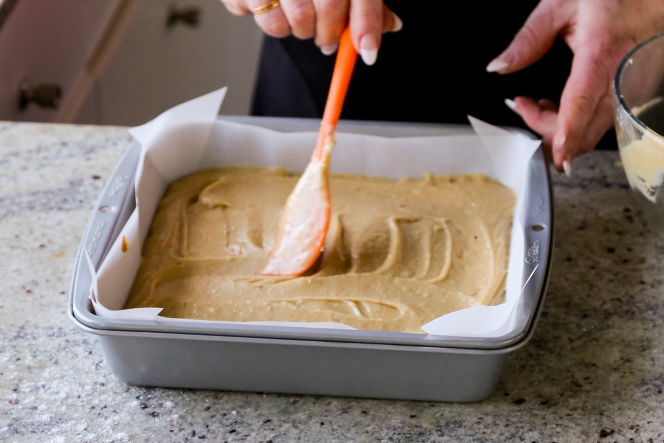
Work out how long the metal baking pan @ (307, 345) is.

27.4 cm

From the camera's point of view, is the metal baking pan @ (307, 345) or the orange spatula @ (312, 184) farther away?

the orange spatula

